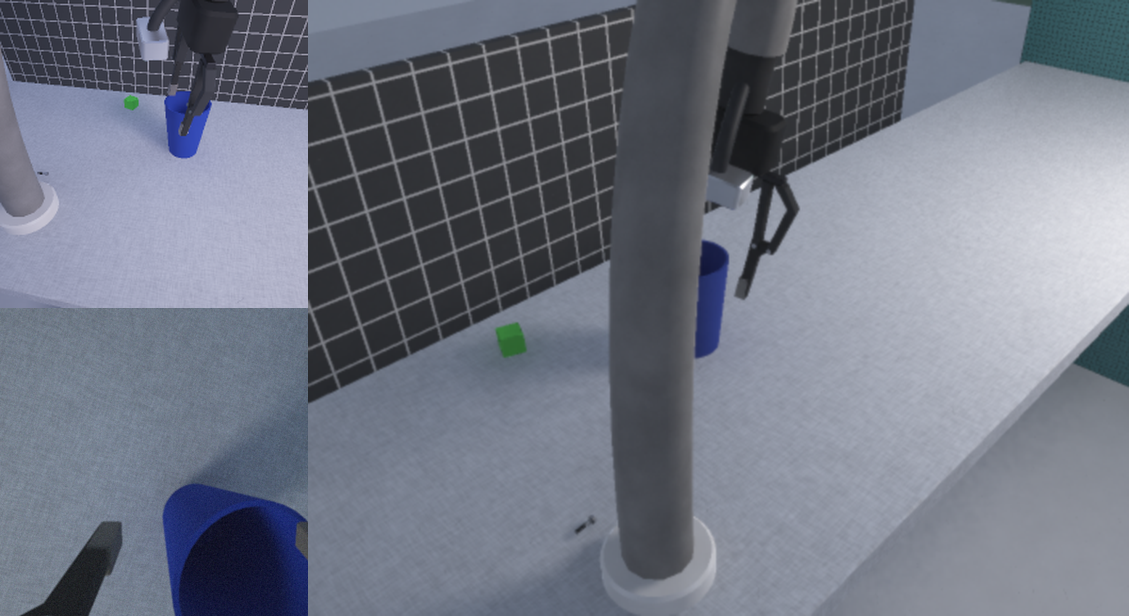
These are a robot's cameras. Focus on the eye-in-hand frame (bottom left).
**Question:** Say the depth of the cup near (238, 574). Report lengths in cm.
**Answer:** 18.8 centimeters or so.

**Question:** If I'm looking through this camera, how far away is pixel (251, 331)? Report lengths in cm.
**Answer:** It's roughly 22.3 centimeters from the lens.

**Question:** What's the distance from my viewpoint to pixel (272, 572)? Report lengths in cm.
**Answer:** The camera is 16.8 centimeters from pixel (272, 572).

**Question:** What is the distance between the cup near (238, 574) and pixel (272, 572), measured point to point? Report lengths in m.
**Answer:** The distance is about 0.027 meters.

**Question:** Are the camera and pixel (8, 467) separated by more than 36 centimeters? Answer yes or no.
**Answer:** No.

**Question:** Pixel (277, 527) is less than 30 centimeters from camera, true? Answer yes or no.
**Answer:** Yes.

